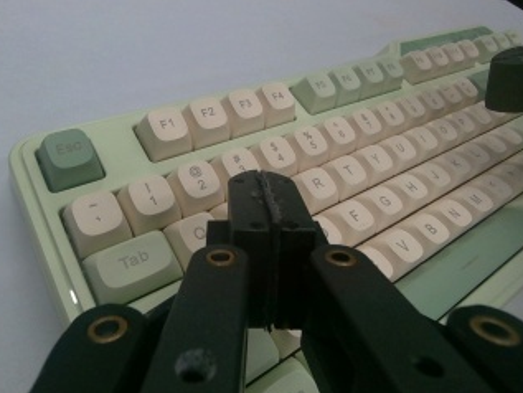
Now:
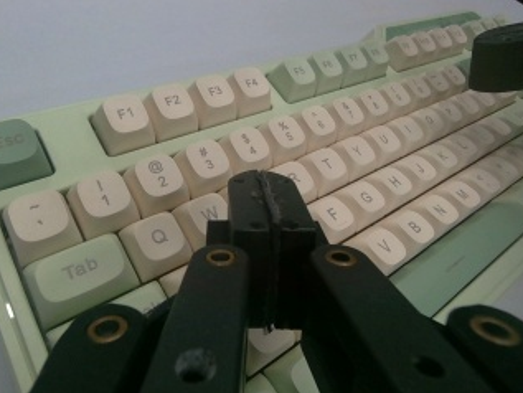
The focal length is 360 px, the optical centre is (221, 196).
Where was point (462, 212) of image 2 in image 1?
[476, 215]
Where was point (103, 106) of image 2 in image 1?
[147, 117]
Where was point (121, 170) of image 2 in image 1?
[164, 174]
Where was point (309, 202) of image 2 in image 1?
[331, 205]
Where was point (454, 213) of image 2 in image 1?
[468, 217]
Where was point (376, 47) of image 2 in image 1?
[392, 61]
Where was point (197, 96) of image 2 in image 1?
[229, 108]
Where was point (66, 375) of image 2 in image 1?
on the gripper
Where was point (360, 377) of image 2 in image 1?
on the gripper
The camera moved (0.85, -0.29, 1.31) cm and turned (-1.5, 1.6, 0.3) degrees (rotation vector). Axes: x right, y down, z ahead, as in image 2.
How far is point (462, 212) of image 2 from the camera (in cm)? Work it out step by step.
Same point in image 1: (476, 215)
Lens distortion: small
Without the rotation = (476, 215) rotated by (1.5, -1.6, -0.3) degrees = (461, 204)
Shift in y = 204 − 212 = -8 px, too small to triangulate
Depth ≈ 14.8 cm
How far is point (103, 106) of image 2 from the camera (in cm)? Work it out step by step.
Same point in image 1: (147, 117)
Lens distortion: small
Without the rotation = (147, 117) rotated by (1.5, -1.6, -0.3) degrees = (136, 107)
Shift in x = 136 − 103 = 33 px
Pixels from centre = 136 − 221 = -85 px
Depth = (focal length × move right − pixels from centre × move ahead) ÷ shift = (360 × 0.85 − (-85) × 1.31) ÷ 33 = (306 − (-111.35)) ÷ 33 = 417.35 ÷ 33 = 12.6 cm
